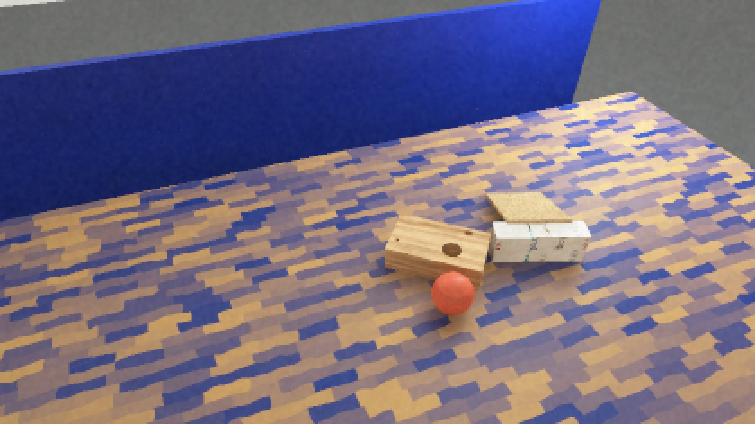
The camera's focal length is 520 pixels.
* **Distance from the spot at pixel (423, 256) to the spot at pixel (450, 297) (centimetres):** 8.5
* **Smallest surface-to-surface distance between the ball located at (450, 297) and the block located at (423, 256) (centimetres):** 1.3
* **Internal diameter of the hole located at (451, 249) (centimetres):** 2.9
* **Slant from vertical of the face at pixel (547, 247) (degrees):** 1
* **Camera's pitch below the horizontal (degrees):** 41
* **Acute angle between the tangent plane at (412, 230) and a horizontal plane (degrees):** 0
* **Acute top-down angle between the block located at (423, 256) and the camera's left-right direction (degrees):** 18
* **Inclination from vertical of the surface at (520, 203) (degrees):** 68
